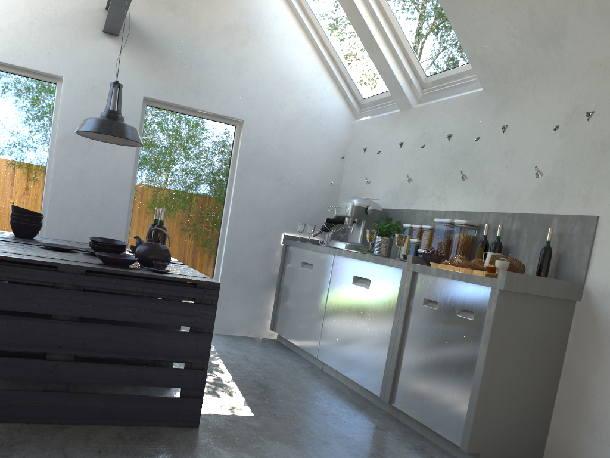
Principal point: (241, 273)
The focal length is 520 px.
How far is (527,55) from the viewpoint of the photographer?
330 centimetres

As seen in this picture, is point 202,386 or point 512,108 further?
point 512,108

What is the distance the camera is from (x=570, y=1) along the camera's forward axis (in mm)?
2862

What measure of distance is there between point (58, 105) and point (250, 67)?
6.01 feet

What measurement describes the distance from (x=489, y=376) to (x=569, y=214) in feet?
3.55

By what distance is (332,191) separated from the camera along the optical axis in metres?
5.47

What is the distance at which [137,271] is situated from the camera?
266cm

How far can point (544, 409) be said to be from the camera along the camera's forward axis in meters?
2.95

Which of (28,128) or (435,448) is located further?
(28,128)

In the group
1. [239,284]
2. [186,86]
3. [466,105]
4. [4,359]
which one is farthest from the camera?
[239,284]

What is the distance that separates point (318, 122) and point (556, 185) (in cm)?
265

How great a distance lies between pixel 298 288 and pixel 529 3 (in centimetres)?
283

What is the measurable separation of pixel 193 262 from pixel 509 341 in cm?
308

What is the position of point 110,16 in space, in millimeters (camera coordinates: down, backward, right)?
(-2041, -4149, -1015)

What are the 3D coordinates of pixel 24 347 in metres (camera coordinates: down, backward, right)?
(0.35, -2.46, -1.03)

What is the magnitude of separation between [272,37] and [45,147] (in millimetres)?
2398

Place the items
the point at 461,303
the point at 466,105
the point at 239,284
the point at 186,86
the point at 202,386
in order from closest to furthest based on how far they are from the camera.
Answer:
the point at 202,386
the point at 461,303
the point at 466,105
the point at 186,86
the point at 239,284

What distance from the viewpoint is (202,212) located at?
5124 millimetres

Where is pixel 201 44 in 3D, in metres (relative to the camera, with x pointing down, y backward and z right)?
(-2.12, -4.83, -0.34)

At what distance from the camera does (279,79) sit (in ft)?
16.8

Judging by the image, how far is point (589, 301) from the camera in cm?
285

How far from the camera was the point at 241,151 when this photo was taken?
5093mm

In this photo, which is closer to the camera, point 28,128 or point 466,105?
point 466,105
